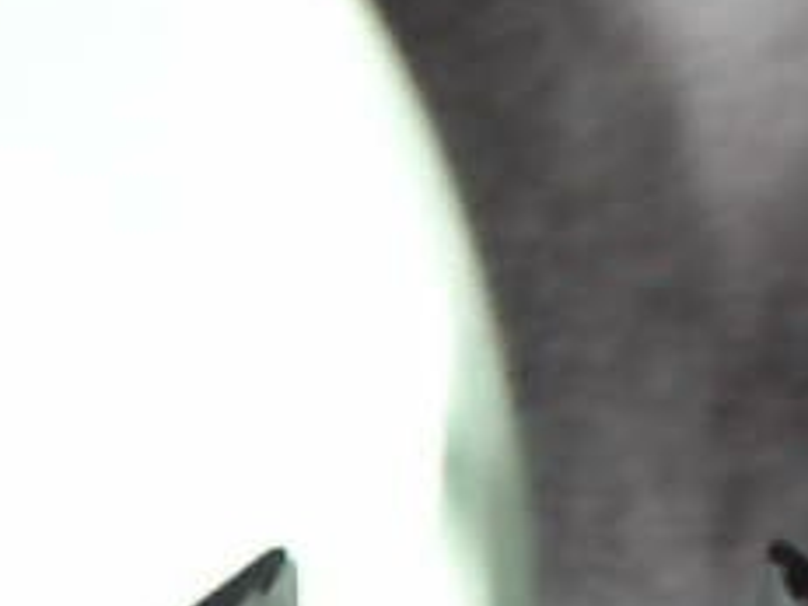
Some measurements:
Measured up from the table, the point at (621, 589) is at 0 mm.
